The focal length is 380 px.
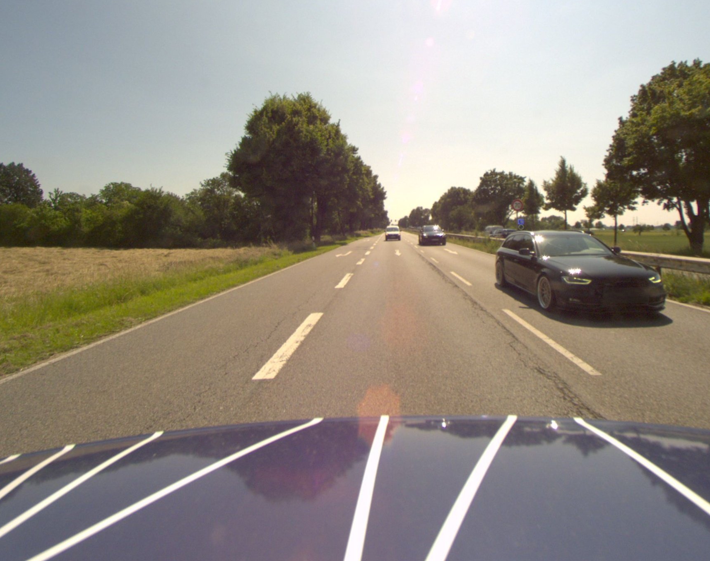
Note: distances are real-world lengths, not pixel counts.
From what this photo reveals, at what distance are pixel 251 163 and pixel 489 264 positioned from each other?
873 inches

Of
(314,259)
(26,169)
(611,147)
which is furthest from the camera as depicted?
(26,169)

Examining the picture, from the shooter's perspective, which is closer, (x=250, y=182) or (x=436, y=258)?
(x=436, y=258)

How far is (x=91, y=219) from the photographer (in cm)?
6255

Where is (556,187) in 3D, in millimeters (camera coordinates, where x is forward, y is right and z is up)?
(42227, 24252, 11020)

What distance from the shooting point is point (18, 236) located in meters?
58.9

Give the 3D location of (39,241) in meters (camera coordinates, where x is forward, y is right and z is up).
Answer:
(57.62, -44.66, 5.87)

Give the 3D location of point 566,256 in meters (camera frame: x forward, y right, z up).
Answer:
(7.87, 4.63, 0.52)

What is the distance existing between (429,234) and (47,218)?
57.4 meters

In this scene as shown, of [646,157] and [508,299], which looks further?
[646,157]

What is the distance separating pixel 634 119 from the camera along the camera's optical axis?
73.1ft

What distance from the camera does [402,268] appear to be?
15268 mm

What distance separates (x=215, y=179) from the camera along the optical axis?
5390cm

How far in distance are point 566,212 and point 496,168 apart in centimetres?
2227

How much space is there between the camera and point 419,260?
1838 cm

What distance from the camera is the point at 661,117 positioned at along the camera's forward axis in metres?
17.9

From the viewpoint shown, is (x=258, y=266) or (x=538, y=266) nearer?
(x=538, y=266)

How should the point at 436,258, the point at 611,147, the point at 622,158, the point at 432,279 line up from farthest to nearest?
the point at 611,147, the point at 622,158, the point at 436,258, the point at 432,279

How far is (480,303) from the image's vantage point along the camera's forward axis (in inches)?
315

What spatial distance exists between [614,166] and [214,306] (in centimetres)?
2968

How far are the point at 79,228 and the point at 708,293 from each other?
6722 centimetres

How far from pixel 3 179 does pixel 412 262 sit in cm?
8252

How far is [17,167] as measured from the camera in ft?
230
